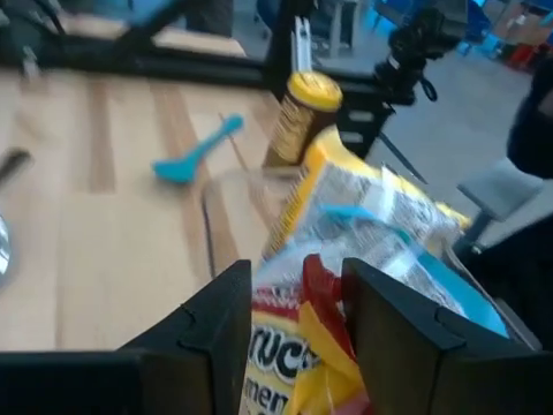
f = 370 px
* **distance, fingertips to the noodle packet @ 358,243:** 5.8 centimetres.
